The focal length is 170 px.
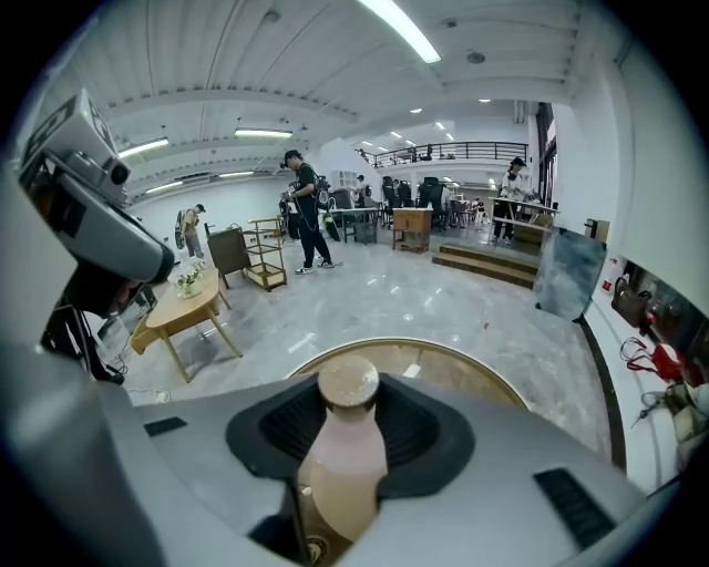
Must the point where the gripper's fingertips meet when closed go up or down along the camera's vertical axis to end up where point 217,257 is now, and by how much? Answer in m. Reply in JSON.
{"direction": "up", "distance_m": 0.448}

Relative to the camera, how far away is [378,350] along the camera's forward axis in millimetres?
454

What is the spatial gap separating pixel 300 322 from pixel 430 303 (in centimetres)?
110.1

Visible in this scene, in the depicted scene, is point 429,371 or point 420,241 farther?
point 420,241

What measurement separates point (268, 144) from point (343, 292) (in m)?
4.227

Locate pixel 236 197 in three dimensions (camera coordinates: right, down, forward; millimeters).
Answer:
(-3660, -2847, 4200)

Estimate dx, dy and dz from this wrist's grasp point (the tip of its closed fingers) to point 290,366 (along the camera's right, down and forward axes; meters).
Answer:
(-0.367, 0.398, 0.796)

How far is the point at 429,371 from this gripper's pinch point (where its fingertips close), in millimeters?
414

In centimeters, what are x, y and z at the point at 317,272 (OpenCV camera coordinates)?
(-49.8, -21.8, 221.0)

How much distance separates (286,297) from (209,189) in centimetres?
517.8

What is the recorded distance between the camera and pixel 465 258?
216.3 cm

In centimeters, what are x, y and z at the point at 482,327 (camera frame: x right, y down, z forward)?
(95.5, 28.4, 106.3)

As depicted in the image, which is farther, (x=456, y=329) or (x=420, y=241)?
(x=420, y=241)

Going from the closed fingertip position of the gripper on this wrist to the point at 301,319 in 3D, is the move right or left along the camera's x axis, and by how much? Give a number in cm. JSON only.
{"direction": "left", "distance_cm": 41.7}

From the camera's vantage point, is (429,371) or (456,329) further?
(456,329)

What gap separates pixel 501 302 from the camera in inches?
51.33

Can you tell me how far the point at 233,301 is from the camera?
1606 mm

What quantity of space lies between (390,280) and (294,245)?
9.966 ft

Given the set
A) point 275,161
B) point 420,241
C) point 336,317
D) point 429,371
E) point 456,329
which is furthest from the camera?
point 275,161

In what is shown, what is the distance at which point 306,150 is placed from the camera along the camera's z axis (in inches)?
145.11

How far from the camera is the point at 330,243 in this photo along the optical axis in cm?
387.4

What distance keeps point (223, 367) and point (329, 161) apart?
4976 mm

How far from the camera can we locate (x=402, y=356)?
0.445 metres

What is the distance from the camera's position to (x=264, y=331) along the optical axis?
3.877 ft

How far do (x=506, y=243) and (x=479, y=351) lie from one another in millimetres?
2799

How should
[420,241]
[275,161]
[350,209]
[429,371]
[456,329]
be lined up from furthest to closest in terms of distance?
[275,161], [350,209], [420,241], [456,329], [429,371]

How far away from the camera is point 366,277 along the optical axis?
6.475 ft
